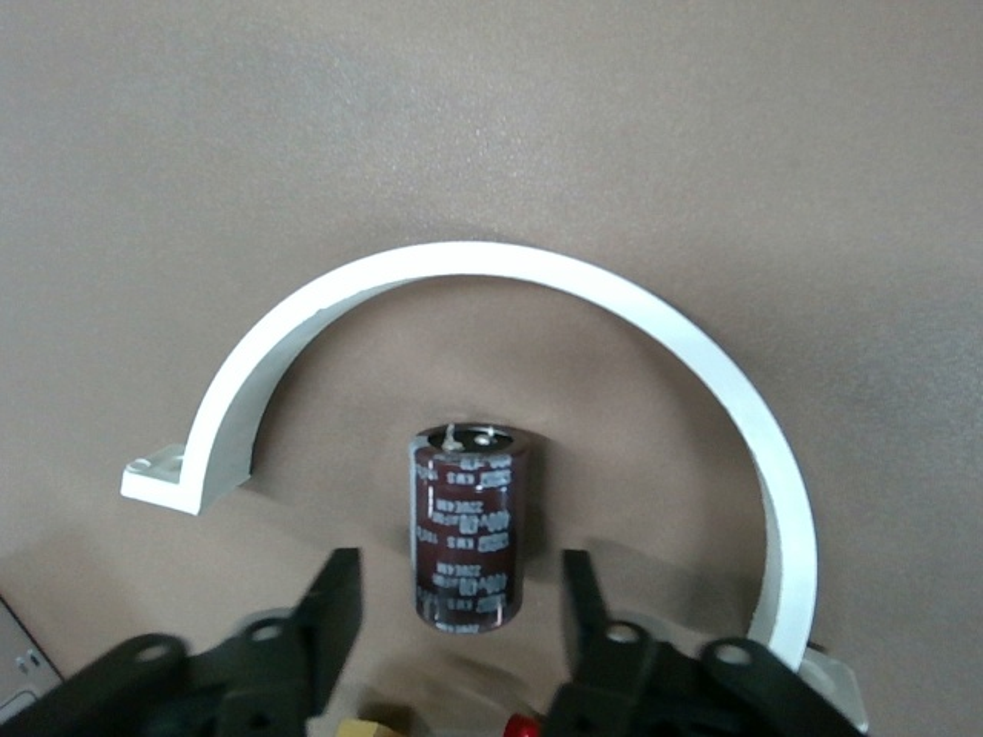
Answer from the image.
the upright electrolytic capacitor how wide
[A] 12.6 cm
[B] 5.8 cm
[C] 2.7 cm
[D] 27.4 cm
[C]
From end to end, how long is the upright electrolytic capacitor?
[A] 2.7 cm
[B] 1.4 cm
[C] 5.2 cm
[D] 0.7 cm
[C]
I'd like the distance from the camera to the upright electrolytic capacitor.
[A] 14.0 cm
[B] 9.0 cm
[A]
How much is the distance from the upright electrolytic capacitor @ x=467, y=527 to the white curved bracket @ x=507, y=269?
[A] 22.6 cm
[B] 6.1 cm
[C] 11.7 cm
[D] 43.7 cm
[B]
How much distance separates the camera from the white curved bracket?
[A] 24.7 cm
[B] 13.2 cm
[B]
